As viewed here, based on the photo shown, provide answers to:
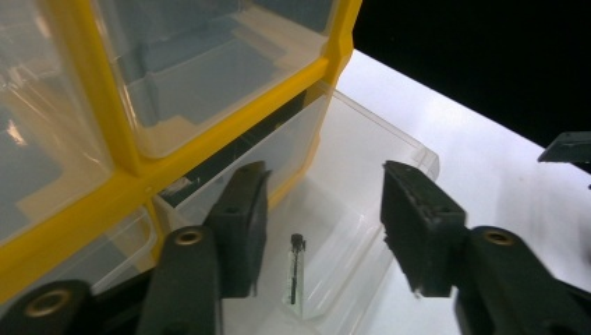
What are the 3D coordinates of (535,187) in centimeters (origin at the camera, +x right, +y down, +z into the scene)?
(25.9, 2.1, 32.3)

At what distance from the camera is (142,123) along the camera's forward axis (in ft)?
0.301

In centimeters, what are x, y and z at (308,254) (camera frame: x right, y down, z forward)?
(1.0, 6.4, 22.5)

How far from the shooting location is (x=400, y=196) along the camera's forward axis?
8.7 cm

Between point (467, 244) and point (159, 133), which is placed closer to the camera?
point (467, 244)

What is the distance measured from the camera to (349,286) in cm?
21.5

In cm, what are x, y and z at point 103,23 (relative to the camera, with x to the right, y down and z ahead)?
(-4.2, -3.2, 6.5)

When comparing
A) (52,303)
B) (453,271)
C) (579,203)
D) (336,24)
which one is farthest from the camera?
(579,203)

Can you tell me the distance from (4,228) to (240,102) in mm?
84

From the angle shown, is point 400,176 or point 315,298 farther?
point 315,298

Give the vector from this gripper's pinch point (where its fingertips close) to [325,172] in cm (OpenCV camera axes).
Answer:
(1.4, -0.4, 12.7)

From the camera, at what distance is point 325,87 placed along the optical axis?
0.179 meters

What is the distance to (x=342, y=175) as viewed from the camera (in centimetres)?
22.7

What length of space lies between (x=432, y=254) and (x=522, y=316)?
0.025 meters

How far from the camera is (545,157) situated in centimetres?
22.3

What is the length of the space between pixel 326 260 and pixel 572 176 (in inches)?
12.85

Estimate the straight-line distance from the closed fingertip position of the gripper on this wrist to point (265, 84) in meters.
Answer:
0.056

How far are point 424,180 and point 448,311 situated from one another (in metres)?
0.178

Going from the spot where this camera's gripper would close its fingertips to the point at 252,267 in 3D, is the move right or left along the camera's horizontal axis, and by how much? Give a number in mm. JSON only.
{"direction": "left", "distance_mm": 21}

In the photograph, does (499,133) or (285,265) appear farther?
(499,133)

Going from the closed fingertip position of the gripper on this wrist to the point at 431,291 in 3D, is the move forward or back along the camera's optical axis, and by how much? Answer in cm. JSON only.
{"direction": "back", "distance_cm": 3.7}

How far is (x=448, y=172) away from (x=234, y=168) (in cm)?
25.3

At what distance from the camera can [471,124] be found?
37.2cm

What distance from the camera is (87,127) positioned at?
8.2cm

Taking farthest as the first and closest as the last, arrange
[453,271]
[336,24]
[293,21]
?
[336,24] → [293,21] → [453,271]

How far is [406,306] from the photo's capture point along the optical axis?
21.5 centimetres

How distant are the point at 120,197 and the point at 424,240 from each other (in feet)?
0.298
